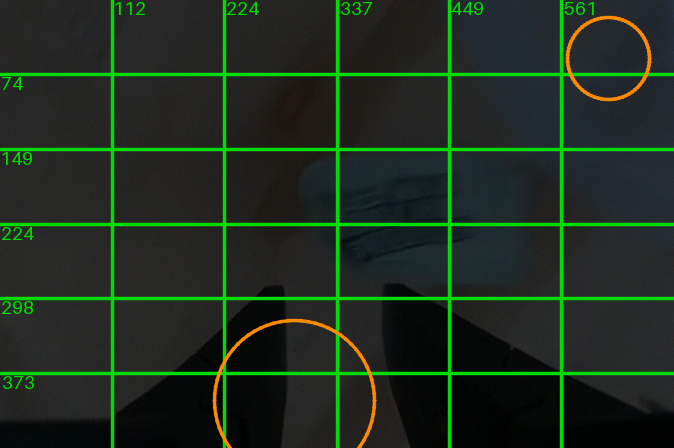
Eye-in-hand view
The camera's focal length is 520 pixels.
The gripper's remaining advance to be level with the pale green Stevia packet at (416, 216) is 1.7 centimetres.
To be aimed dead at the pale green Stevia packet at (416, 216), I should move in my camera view up.
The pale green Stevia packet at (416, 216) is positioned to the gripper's right.
